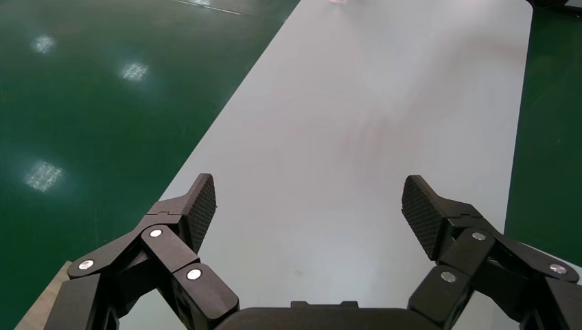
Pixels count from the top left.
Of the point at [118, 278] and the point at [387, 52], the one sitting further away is the point at [387, 52].
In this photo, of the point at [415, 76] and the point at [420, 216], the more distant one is the point at [415, 76].
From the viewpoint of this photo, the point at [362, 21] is 528 mm away.
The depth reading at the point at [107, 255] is 97 mm.
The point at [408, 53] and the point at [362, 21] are 103 mm apart.
